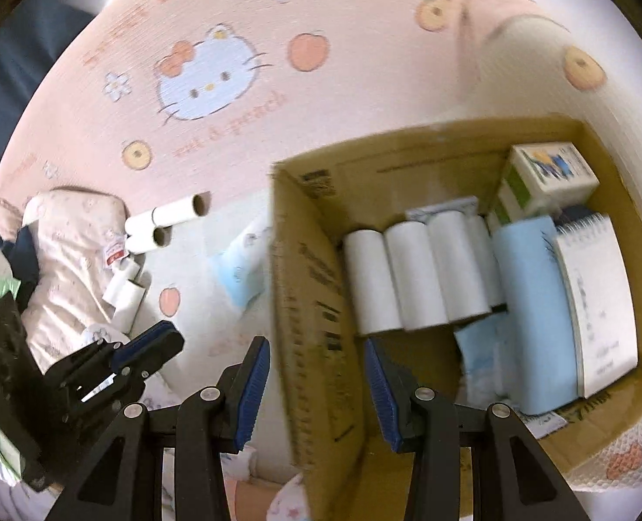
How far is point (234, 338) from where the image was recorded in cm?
35.4

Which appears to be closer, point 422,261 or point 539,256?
point 539,256

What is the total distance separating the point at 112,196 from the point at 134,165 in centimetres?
12.5

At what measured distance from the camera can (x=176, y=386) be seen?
0.35m

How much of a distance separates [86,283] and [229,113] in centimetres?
44.5

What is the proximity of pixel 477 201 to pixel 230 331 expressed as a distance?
0.36 metres

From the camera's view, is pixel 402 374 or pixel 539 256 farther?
pixel 539 256

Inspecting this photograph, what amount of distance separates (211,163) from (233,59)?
0.20 m

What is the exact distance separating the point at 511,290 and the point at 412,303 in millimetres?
95

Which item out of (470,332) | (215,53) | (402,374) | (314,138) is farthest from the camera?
(314,138)

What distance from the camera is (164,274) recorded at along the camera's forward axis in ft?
1.42

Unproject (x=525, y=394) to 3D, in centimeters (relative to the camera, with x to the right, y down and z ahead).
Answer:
(17.5, 11.1, 15.6)

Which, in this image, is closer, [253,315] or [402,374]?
[402,374]

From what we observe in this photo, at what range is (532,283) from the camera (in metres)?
0.17

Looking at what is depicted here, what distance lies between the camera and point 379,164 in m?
0.20

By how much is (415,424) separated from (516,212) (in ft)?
0.74

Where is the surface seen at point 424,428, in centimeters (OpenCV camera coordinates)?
(3.1, 4.9, 6.4)

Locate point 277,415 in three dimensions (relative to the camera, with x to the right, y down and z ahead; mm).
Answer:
(-55, 200, 300)

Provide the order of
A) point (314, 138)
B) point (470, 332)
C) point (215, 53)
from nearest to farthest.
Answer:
point (470, 332) → point (215, 53) → point (314, 138)

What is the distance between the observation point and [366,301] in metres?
0.25

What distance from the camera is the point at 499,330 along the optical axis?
21.9 cm

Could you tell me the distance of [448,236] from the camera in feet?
0.79

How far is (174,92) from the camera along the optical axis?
332 mm
